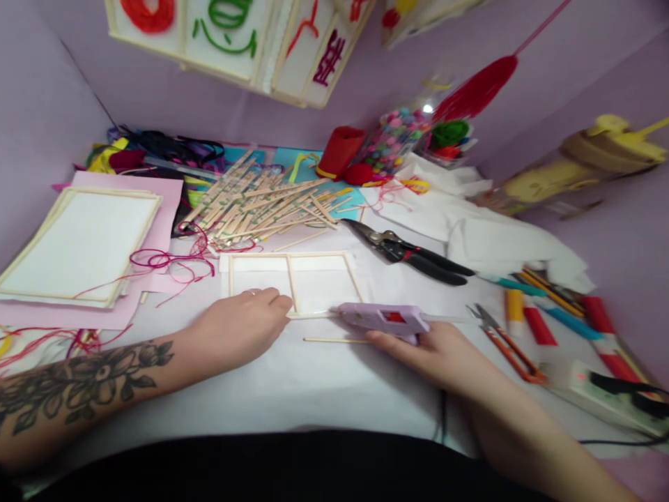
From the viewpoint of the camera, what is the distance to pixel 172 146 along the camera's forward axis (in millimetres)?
357

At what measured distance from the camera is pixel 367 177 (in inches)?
17.38

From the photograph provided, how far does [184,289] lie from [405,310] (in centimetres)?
25.3

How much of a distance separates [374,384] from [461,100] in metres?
0.419

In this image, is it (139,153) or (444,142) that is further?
(444,142)

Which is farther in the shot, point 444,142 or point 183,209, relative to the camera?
point 444,142

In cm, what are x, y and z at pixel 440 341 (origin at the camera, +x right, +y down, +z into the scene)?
(9.6, 11.6, 25.0)

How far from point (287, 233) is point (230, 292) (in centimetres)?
15.0

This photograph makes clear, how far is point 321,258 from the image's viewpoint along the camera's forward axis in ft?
1.088

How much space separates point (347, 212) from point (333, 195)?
54mm

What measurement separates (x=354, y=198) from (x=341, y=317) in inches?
11.02

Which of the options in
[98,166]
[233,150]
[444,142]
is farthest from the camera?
[444,142]

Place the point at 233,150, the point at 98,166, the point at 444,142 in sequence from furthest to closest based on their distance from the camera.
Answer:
the point at 444,142 → the point at 233,150 → the point at 98,166

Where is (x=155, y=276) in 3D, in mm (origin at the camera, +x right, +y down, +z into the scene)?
(-226, 44, 231)

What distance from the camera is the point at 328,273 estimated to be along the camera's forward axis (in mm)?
323

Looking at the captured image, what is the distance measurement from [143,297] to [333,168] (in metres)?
0.413

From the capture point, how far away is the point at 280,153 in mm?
455

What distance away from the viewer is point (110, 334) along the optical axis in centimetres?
18.6

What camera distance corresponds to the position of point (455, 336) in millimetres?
256

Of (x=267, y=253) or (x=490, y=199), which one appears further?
(x=490, y=199)

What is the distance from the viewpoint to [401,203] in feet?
1.493

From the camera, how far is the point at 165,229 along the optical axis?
0.842 feet

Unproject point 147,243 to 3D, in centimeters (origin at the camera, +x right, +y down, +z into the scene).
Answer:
(-24.8, -1.3, 24.0)
